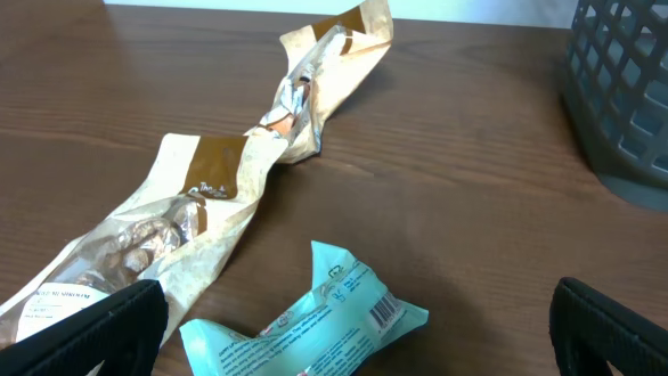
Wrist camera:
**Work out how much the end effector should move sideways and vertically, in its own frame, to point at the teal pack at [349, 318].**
right 0.2 inches, then down 3.1 inches

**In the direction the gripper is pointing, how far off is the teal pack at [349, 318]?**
2.6 inches

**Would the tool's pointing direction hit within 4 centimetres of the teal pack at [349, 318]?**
nope

